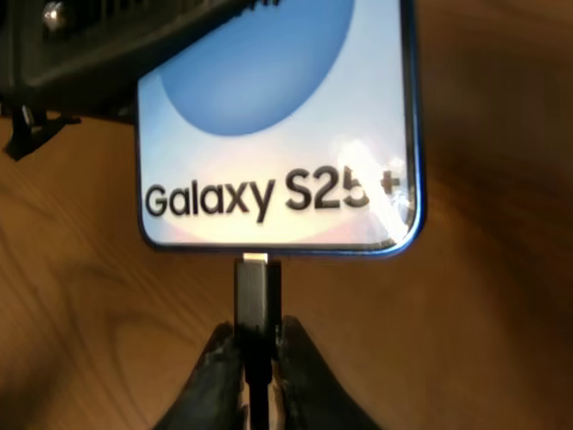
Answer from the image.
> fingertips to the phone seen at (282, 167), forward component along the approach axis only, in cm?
Approximately 1.3 cm
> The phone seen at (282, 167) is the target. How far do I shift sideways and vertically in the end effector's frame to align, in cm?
0.8 cm to the right / 4.4 cm up
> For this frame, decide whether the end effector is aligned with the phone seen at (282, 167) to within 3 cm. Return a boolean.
False
